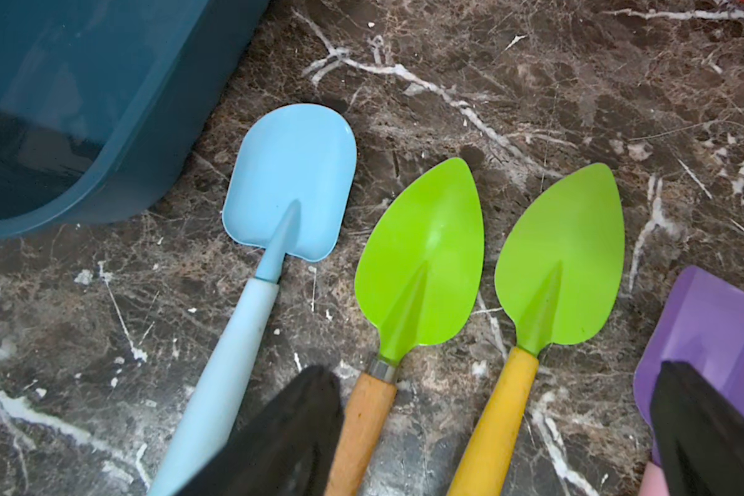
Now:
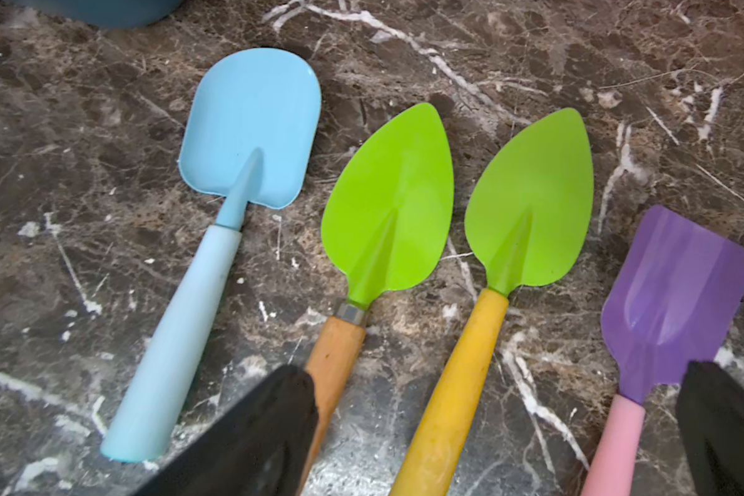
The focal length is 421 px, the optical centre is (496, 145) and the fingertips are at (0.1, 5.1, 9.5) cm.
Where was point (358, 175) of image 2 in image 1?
[391, 228]
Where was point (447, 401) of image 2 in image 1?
[477, 462]
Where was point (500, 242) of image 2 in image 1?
[529, 298]
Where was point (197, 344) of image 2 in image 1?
[236, 396]
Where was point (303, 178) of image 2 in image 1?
[338, 230]
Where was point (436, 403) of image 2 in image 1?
[466, 464]
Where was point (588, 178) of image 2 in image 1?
[619, 233]
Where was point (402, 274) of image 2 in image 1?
[432, 329]
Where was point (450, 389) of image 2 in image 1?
[481, 450]
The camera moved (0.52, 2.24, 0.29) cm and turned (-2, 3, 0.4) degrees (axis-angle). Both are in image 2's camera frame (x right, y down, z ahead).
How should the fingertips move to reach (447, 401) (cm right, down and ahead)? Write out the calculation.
Match in image 1: (477, 462)
Lens distortion: small
With the camera's turn undone = (477, 462) rotated by (2, -3, -0.4) degrees = (458, 441)
Parallax in y = 441 - 401 = 40 px
Pixels from centre = 441 - 145 = 296 px
Depth = (focal length × move down - pixels from centre × move ahead) / parallax = (421 × 2.24 - 296 × 0.29) / 40 = (943.04 - 85.84) / 40 = 857.2 / 40 = 21.4 cm
Right of the camera ≈ -2.5 cm
Down from the camera ≈ 12.1 cm
Offset = (right, down, depth) - fingertips = (-2.5, 12.1, 21.4) - (0.1, 5.1, 9.5) = (-2.6, 7.0, 11.9) cm
Would closing now pinch that exact spot? no
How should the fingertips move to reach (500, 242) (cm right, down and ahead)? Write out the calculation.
Match in image 1: (529, 298)
Lens distortion: small, but non-square pixels can throw off triangulation
Depth by eye ≈ 25.4 cm
Right of the camera ≈ 0.2 cm
Down from the camera ≈ 5.4 cm
Offset = (right, down, depth) - fingertips = (0.2, 5.4, 25.4) - (0.1, 5.1, 9.5) = (0.1, 0.3, 15.9) cm
Would closing now pinch that exact spot? no
